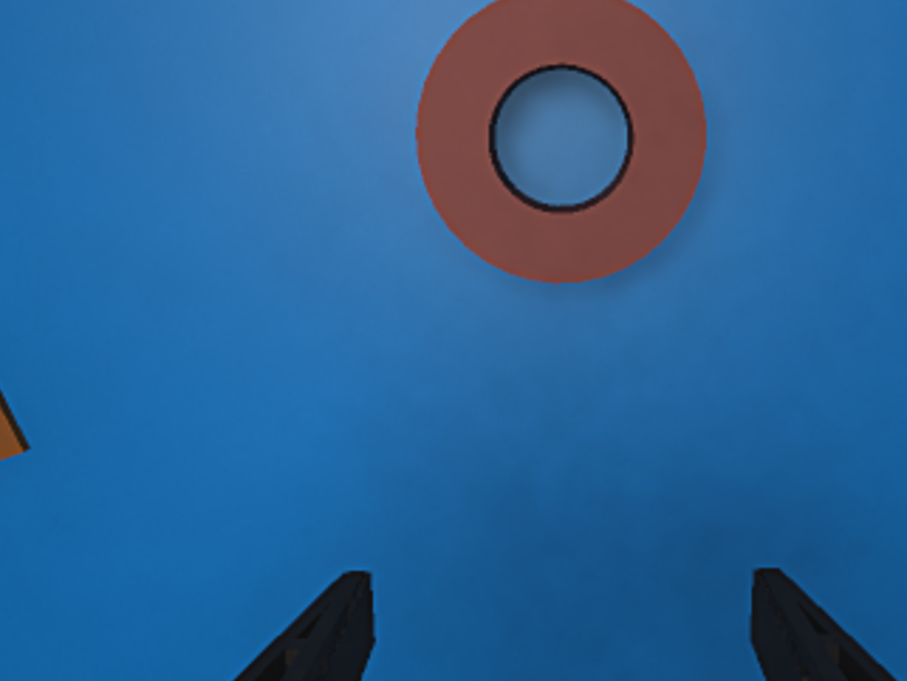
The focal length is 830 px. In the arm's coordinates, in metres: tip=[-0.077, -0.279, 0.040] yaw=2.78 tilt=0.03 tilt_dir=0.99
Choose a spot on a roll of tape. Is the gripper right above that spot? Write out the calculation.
Roll of tape: pixel (529, 46)
Where the gripper would land: (563, 464)
Gap right in the picture ≈ -0.007 m
Gap up in the picture ≈ 0.103 m
Picture right, in the arm's axes = (cos(yaw), sin(yaw)) = (cos(2.78), sin(2.78)) = (-0.935, 0.354)
Picture up, in the arm's axes = (-sin(yaw), cos(yaw)) = (-0.354, -0.935)
Move = gap right × picture right + gap up × picture up = -0.007 × (-0.935, 0.354) + 0.103 × (-0.354, -0.935) = (-0.030, -0.099) m
Goal = tip + move = (-0.077, -0.279) + (-0.030, -0.099) = (-0.107, -0.378) m
Length of the move = √((-0.030)² + (-0.099)²) = 0.103 m
Lined up (within 0.02 m)? 0.103 ≥ 0.02, so no
